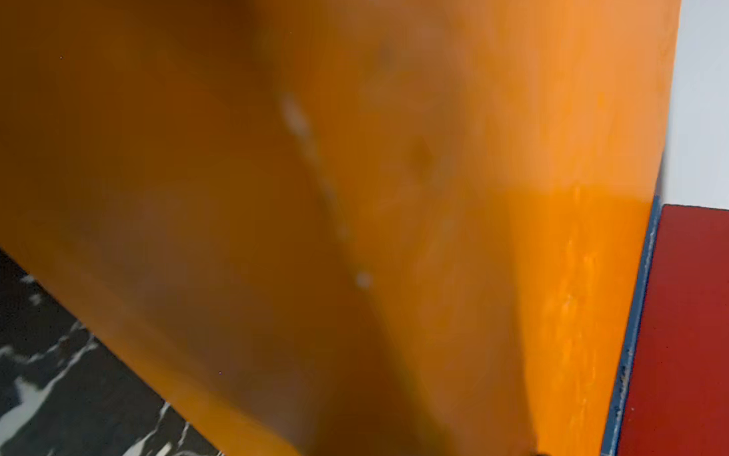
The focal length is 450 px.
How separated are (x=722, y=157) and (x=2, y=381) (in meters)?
0.638

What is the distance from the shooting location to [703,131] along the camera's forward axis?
1.559ft

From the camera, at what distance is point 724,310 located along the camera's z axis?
29.3 cm

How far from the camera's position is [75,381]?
0.136 m

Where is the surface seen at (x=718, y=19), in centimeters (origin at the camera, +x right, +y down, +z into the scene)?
(36.6, -20.2, 41.1)

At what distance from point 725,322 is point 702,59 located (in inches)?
11.85

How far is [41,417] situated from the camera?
0.132 metres

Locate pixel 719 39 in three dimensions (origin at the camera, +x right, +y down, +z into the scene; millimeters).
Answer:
(374, -186, 419)

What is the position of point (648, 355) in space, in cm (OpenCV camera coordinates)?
(20.3, 8.5, 29.2)

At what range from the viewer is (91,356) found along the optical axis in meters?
0.139

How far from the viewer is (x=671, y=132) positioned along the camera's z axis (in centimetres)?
49.6

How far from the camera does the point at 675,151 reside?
0.506 meters

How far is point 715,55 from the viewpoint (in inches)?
16.83

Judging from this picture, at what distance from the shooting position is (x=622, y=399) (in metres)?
0.273
